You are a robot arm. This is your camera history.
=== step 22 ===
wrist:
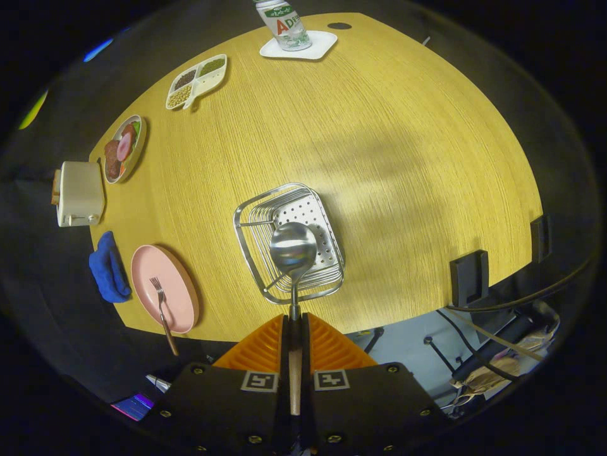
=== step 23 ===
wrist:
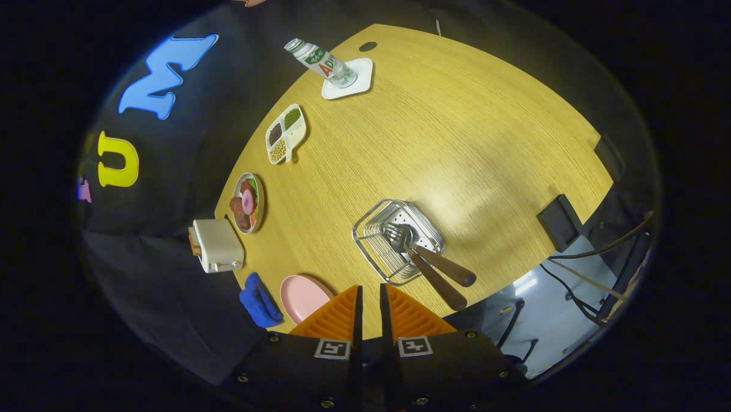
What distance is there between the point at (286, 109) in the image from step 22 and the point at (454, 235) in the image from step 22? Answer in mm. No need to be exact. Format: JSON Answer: {"answer_mm": 303}
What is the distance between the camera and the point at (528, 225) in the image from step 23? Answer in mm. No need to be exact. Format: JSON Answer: {"answer_mm": 200}
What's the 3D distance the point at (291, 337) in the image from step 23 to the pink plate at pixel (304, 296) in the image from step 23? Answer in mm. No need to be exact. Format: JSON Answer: {"answer_mm": 405}
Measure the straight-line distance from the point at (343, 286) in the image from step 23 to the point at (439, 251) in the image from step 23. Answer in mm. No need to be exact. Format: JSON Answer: {"answer_mm": 210}
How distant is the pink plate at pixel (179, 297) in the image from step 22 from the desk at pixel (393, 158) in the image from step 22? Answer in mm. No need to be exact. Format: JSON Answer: {"answer_mm": 436}
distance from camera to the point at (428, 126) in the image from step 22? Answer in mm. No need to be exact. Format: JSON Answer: {"answer_mm": 203}
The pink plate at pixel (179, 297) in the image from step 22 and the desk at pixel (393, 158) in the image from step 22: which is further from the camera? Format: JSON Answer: {"answer": "pink plate"}
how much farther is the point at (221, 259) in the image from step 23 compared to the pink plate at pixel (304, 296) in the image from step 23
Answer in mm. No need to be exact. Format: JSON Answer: {"answer_mm": 71}
